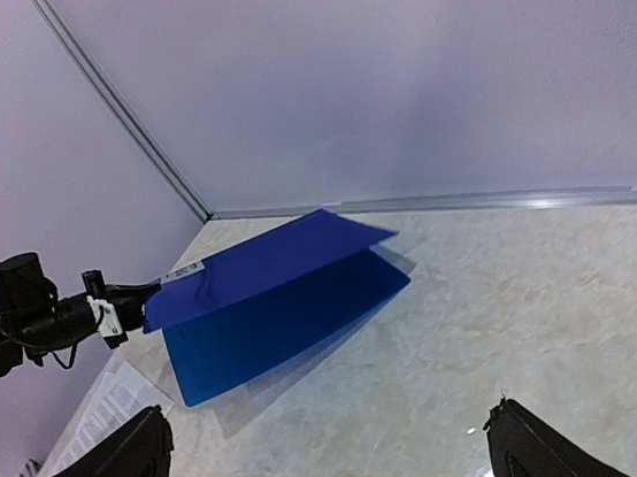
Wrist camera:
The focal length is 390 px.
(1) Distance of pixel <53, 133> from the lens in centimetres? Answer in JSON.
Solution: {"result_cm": 66.3}
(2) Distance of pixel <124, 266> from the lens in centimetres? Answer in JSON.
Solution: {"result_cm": 81.0}
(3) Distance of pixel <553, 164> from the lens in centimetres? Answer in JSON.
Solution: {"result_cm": 43.8}
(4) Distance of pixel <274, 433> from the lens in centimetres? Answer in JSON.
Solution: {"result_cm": 41.7}
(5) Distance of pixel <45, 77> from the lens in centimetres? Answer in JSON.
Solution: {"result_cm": 63.3}
